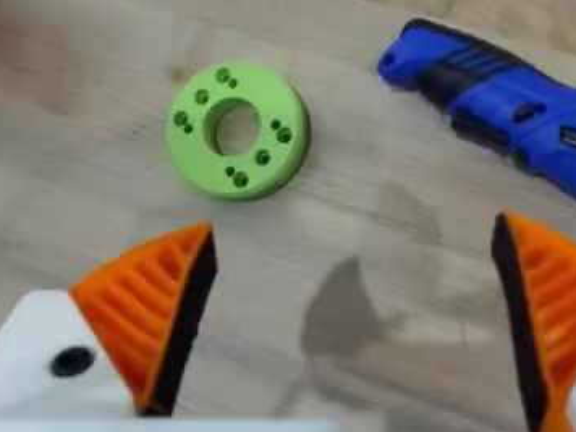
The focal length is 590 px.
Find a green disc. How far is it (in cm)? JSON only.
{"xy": [241, 177], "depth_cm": 37.0}
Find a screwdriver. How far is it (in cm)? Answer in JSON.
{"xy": [533, 117], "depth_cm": 32.1}
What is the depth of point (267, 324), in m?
0.37
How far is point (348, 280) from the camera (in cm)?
36.5
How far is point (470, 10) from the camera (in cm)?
37.8
